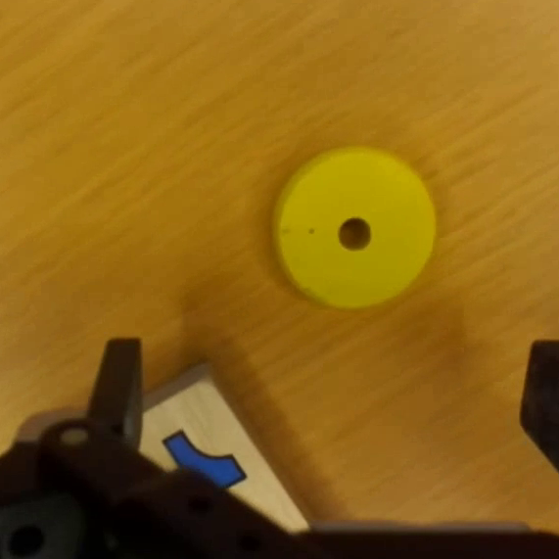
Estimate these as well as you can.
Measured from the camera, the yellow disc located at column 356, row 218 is 16.5 cm away.
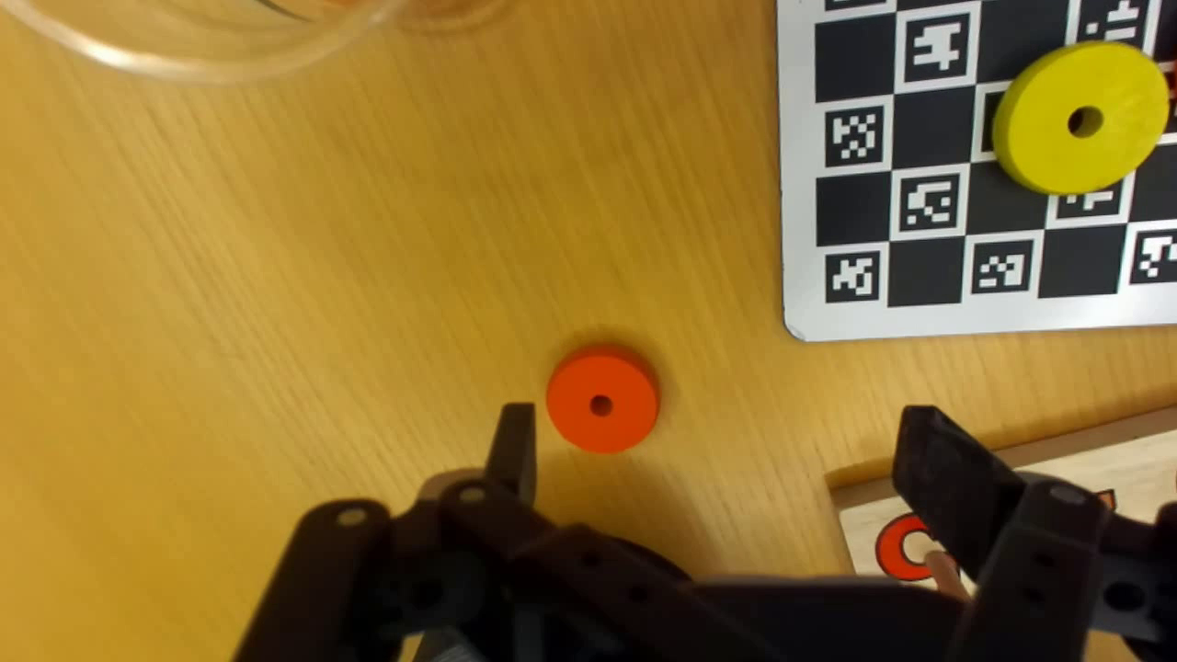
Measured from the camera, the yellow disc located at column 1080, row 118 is 17.3 cm away.
